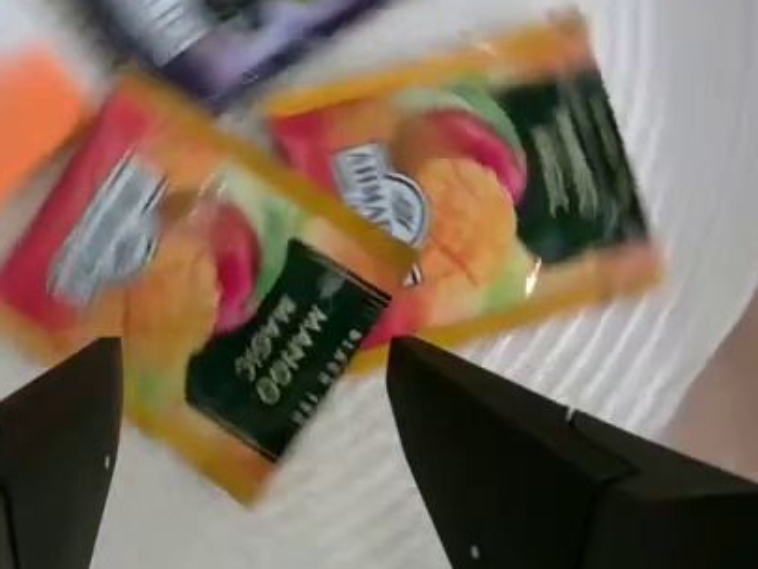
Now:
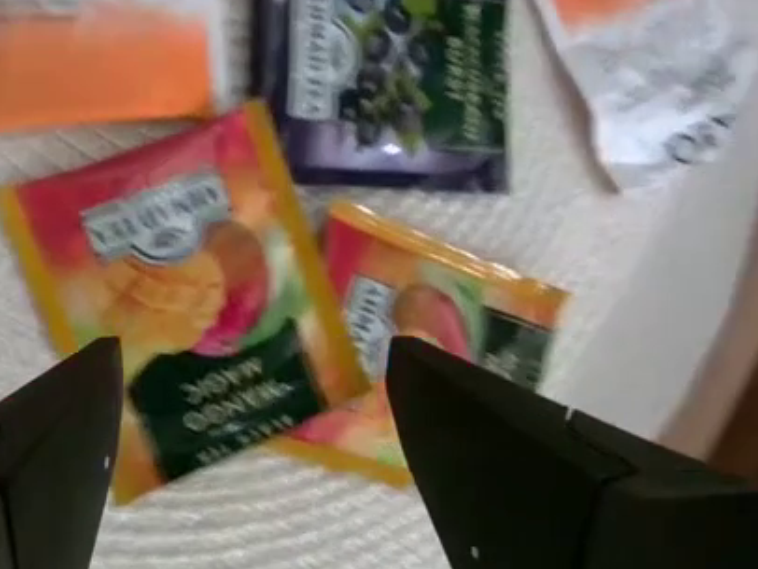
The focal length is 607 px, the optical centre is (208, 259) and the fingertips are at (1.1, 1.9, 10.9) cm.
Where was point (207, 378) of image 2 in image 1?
[251, 346]
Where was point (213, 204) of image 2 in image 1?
[148, 186]
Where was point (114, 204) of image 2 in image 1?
[67, 247]
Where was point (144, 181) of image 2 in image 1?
[78, 209]
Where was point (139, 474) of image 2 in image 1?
[248, 469]
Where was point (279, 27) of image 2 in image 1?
out of view
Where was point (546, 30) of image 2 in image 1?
out of view
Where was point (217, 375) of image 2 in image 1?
[258, 337]
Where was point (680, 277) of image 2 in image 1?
out of view
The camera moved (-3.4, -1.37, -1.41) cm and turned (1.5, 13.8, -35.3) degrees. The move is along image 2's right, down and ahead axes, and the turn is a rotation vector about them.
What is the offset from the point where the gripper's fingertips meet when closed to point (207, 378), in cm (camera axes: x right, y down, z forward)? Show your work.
Same point in image 1: (251, 346)
Lens distortion: small
With the camera's turn undone = (251, 346) rotated by (-1.5, -13.8, 35.3) degrees = (48, 328)
Parallax in x = 48 − 207 = -159 px
Pixels from centre = 48 − 208 = -160 px
Depth = (focal length × move right − pixels from centre × move ahead) / parallax = (607 × (-3.4) − (-160) × (-1.41)) / (-159) = (-2063.8 − 225.6) / (-159) = -2289.4 / (-159) = 14.4 cm
Right of the camera = (x − centre x) × depth / focal length = (207 − 208) × 14.4 / 607 = 0.0 cm
Down from the camera = (y − centre y) × depth / focal length = (378 − 259) × 14.4 / 607 = 2.8 cm
From the fingertips = (right, down, depth) − fingertips = (0.0, 2.8, 14.4) − (1.1, 1.9, 10.9) = (-1.1, 0.9, 3.5) cm
If I closed now, would that point be between the fingertips? no
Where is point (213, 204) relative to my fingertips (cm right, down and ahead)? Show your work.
Same point in image 1: (148, 186)
Lens distortion: small
With the camera's turn undone = (148, 186) rotated by (-1.5, -13.8, 35.3) degrees = (56, 131)
Parallax in x = 56 − 213 = -157 px
Pixels from centre = 56 − 208 = -152 px
Depth = (focal length × move right − pixels from centre × move ahead) / parallax = (607 × (-3.4) − (-152) × (-1.41)) / (-157) = (-2063.8 − 214.32) / (-157) = -2278.12 / (-157) = 14.5 cm
Right of the camera = (x − centre x) × depth / focal length = (213 − 208) × 14.5 / 607 = 0.1 cm
Down from the camera = (y − centre y) × depth / focal length = (204 − 259) × 14.5 / 607 = -1.3 cm
From the fingertips = (right, down, depth) − fingertips = (0.1, -1.3, 14.5) − (1.1, 1.9, 10.9) = (-1.0, -3.2, 3.6) cm
If I closed now, would that point be between the fingertips? no
